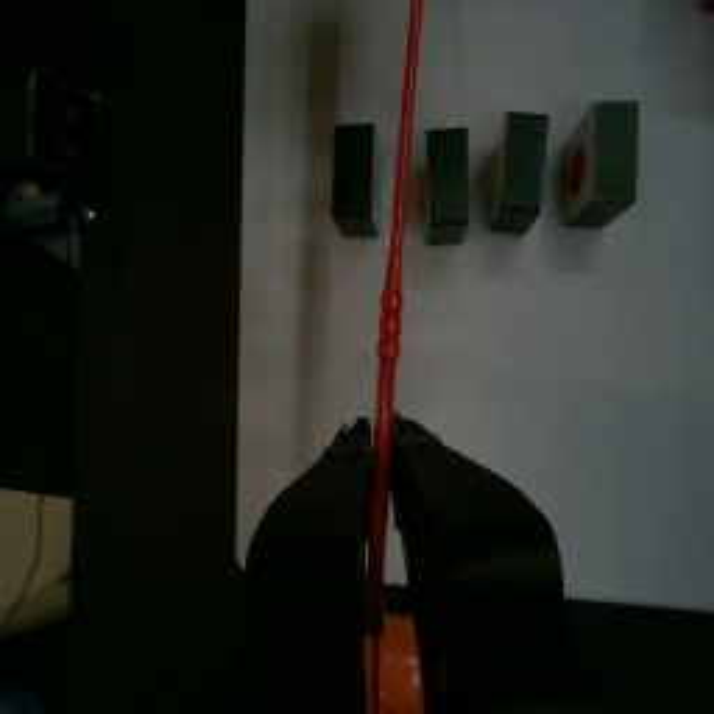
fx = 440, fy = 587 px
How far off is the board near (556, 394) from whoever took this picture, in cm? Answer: 24.5 centimetres
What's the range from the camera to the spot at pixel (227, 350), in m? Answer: 0.277 metres
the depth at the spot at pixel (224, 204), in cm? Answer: 28.0 centimetres
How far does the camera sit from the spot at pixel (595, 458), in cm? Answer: 24.1 centimetres
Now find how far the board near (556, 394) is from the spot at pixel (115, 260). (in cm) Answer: 28.6 centimetres
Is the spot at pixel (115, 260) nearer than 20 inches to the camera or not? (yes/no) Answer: yes
